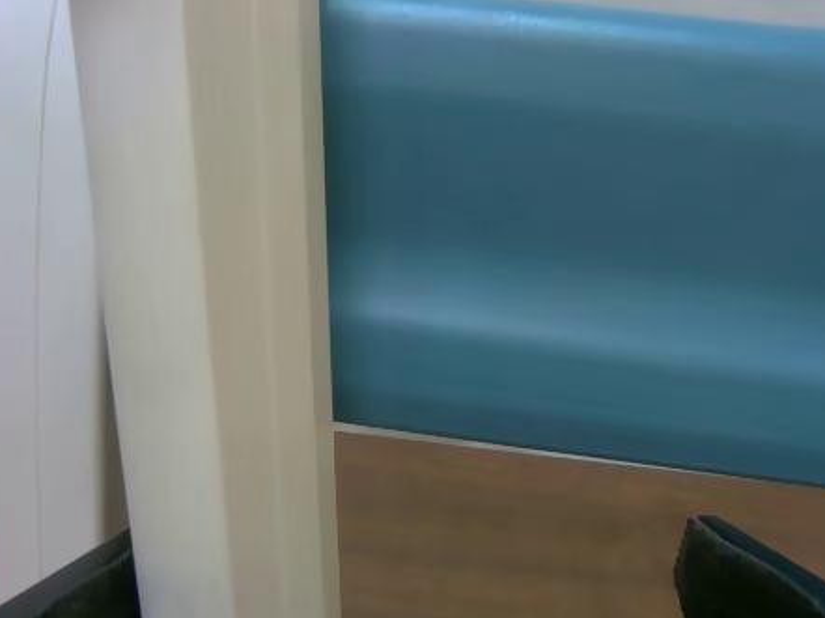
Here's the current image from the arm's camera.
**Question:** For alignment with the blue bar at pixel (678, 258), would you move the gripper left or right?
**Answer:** right

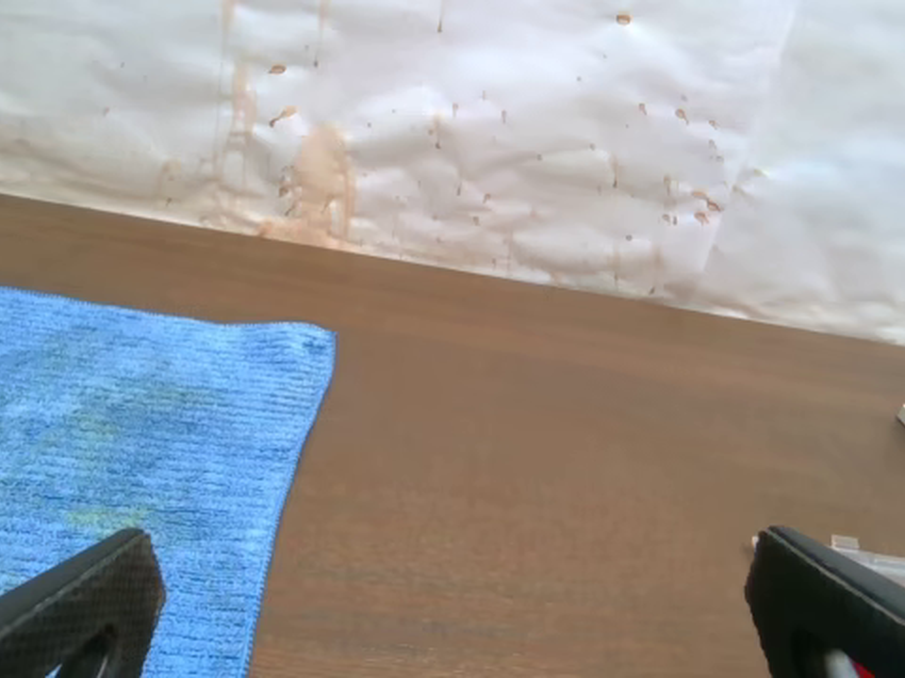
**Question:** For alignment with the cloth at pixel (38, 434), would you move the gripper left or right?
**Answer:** left

